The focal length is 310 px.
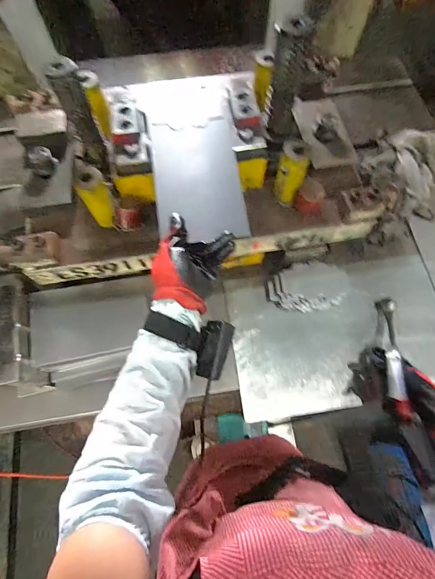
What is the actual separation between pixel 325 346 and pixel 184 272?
0.342m

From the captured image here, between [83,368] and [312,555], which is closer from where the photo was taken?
[312,555]

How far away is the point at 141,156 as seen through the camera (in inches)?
18.11

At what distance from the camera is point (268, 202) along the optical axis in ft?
1.729

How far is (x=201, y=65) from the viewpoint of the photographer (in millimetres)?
1179

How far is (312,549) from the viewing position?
0.216 metres

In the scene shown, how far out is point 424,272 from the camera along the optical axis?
62.8 cm

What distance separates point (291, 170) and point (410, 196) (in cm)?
33.8

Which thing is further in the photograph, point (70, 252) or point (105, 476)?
point (70, 252)

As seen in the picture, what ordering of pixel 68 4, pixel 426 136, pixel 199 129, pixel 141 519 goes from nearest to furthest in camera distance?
pixel 141 519 → pixel 199 129 → pixel 426 136 → pixel 68 4

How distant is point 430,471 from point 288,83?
0.547 m

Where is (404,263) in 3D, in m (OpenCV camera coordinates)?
(0.380, -0.052, 0.636)

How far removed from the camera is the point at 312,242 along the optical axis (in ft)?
1.798

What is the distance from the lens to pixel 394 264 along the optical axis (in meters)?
0.636

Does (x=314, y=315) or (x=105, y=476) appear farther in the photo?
(x=314, y=315)

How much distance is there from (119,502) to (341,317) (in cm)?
46.9

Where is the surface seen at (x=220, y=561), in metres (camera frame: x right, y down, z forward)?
(0.002, 0.191, 0.221)

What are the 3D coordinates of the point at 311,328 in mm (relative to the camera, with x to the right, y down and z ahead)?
(177, 73, 590)

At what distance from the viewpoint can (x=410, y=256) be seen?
0.643 meters

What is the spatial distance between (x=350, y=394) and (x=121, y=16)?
80.31 inches

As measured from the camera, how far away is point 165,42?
5.476ft

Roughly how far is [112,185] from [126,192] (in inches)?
1.54

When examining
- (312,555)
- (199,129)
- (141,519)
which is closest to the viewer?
(312,555)
